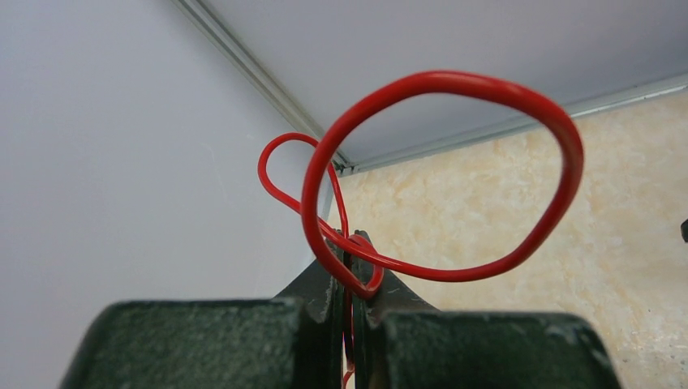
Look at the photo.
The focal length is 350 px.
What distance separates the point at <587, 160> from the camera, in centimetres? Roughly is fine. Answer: 48 centimetres
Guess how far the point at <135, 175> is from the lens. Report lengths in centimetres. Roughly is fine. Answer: 45 centimetres
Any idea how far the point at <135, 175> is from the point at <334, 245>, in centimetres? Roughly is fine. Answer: 43 centimetres
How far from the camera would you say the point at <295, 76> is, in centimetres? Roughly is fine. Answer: 66 centimetres
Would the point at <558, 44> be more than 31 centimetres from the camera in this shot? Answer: yes
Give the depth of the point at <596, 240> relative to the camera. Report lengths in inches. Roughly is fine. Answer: 17 inches
